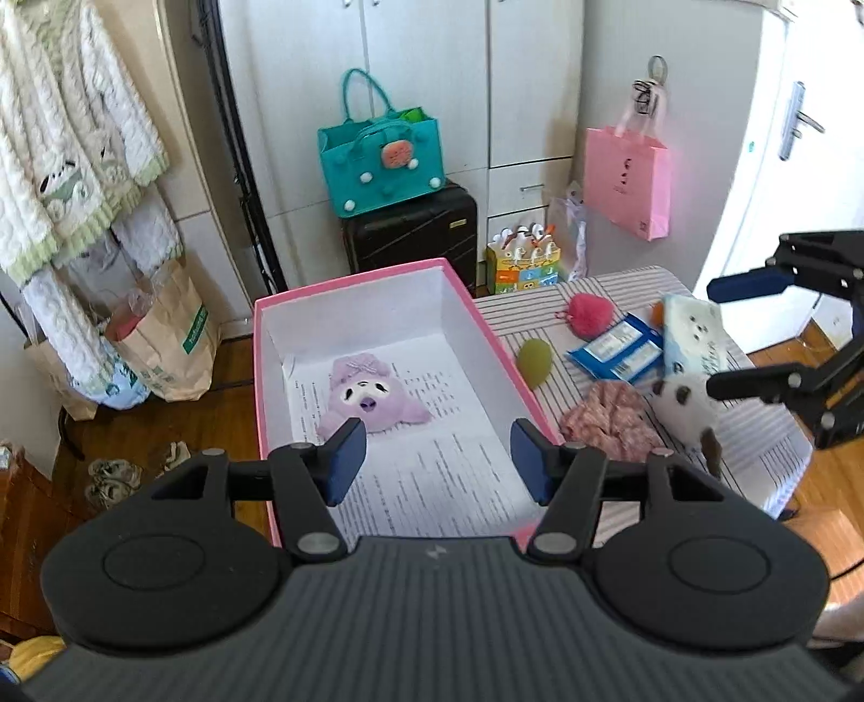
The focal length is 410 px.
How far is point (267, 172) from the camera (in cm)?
97.2
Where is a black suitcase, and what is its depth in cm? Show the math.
Position in the image: (433, 225)
Endpoints: (342, 233), (476, 236)
Size in the image = √((476 − 342)² + (236 − 233)²) = 134 px
Actual size ≈ 36.7 cm
Depth = focal length × actual size ÷ size in the image = 410 × 36.7 ÷ 134 = 112.3 cm
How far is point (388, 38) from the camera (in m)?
0.841
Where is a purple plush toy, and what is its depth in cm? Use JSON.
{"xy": [364, 391], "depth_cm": 39.0}
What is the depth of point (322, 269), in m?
1.254
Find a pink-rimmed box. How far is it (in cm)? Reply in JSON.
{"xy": [415, 315], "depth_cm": 46.4}
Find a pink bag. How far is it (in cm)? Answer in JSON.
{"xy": [628, 167], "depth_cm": 96.0}
